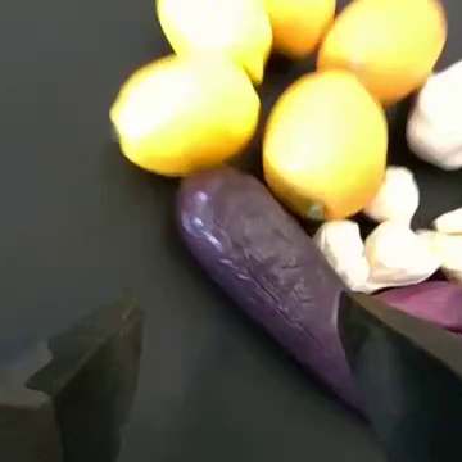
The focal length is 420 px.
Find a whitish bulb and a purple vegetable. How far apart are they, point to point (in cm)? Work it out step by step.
Whitish bulb: at (394, 205), depth ~ 20.0 cm
Purple vegetable: at (250, 245), depth ~ 16.2 cm
Difference across the image ~ 7.6 cm
Depth difference = 20.0 - 16.2 = 3.8 cm
Total distance = sqrt(difference across the image**2 + depth difference**2) = sqrt(7.6**2 + 3.8**2) = 8.5 cm
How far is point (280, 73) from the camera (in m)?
0.245
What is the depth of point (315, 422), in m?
0.179
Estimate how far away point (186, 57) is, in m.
0.178
